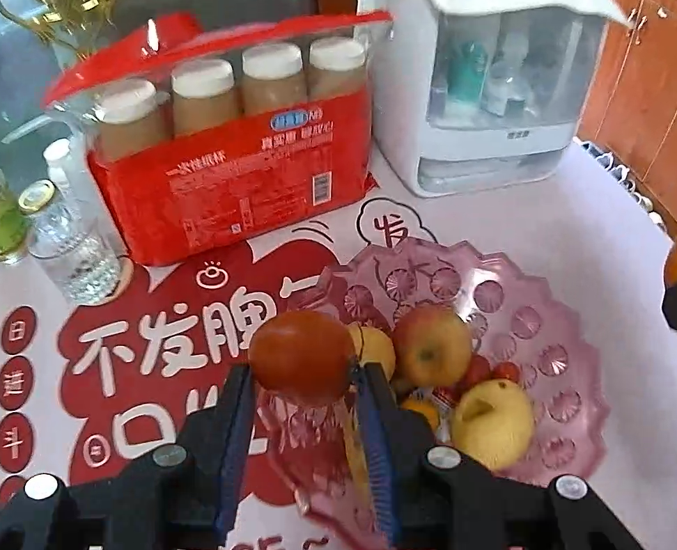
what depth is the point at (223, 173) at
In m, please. Depth: 0.377 metres.
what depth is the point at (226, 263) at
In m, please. Depth: 0.447 metres.
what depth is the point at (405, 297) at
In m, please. Depth: 0.387 metres.
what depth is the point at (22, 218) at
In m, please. Depth: 0.424 metres.
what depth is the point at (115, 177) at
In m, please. Depth: 0.330 metres.
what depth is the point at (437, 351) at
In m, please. Depth: 0.325 metres.
